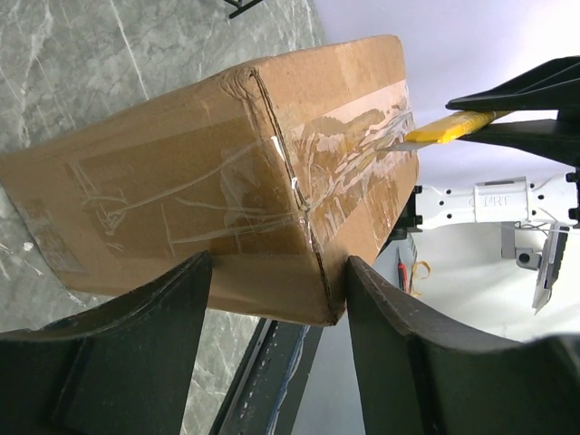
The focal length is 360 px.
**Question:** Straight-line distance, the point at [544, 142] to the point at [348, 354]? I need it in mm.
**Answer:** 540 millimetres.

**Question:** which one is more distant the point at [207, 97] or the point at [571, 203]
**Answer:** The point at [571, 203].

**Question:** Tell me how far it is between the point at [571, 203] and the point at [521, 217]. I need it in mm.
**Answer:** 56 millimetres.

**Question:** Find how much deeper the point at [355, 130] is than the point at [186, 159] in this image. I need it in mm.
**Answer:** 34 millimetres.

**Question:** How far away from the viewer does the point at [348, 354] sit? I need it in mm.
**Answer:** 657 millimetres.

